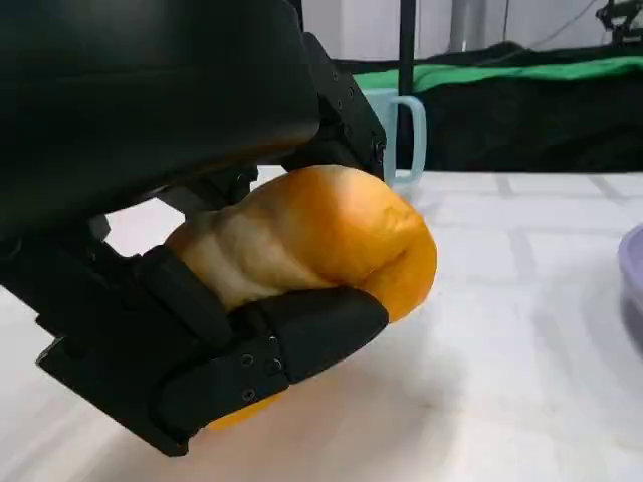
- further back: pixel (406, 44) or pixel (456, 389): pixel (406, 44)
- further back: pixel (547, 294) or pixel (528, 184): pixel (528, 184)
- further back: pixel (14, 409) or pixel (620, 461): pixel (14, 409)
